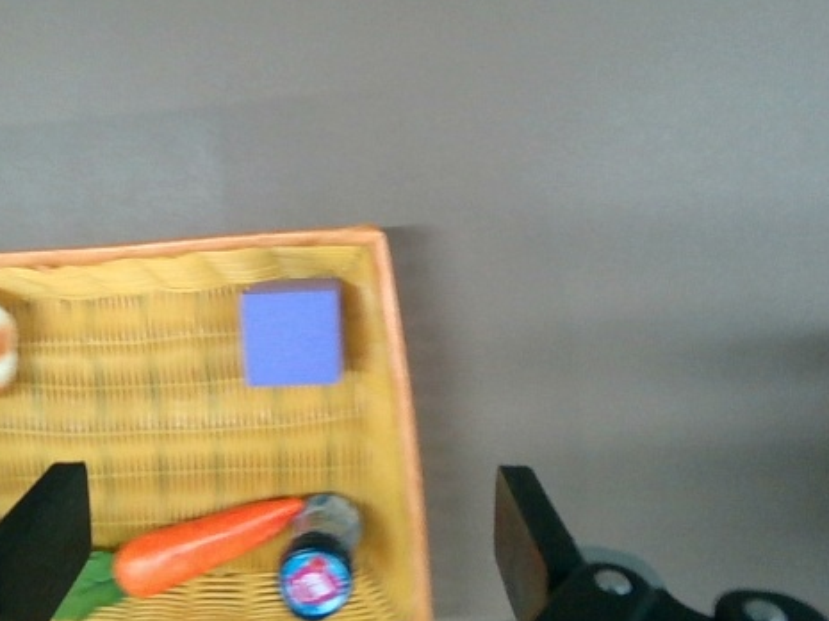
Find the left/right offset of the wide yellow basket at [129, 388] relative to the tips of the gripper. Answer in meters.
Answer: Left 0.144 meters.
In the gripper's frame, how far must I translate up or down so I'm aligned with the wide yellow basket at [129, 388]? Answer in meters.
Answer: Down 0.075 meters.
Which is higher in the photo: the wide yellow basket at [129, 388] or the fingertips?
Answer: The wide yellow basket at [129, 388].
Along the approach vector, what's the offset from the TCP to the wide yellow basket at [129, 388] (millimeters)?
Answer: Around 345 millimeters.
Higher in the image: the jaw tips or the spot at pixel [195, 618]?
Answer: The jaw tips.
